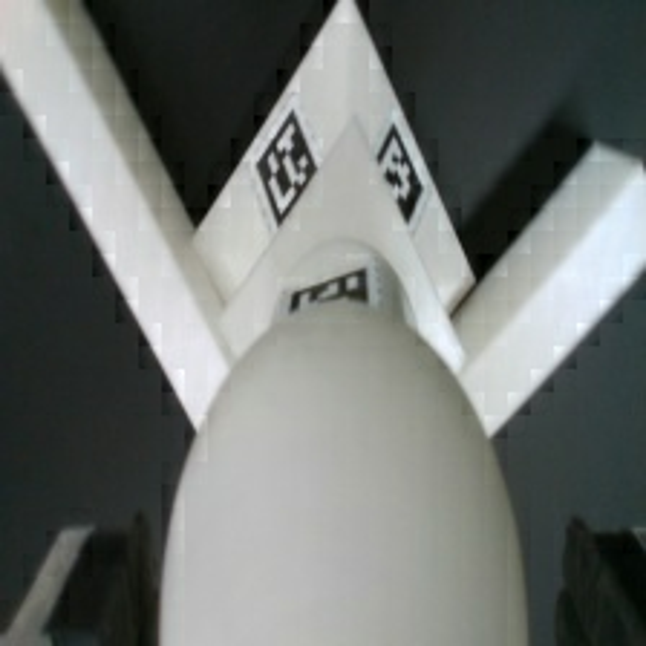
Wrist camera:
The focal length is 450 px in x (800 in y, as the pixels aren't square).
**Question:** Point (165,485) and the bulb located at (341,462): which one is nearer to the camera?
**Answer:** the bulb located at (341,462)

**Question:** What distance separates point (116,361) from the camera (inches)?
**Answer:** 8.2 in

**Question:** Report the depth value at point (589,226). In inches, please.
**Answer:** 6.7 in

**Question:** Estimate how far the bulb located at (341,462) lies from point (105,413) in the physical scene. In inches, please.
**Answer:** 7.2 in

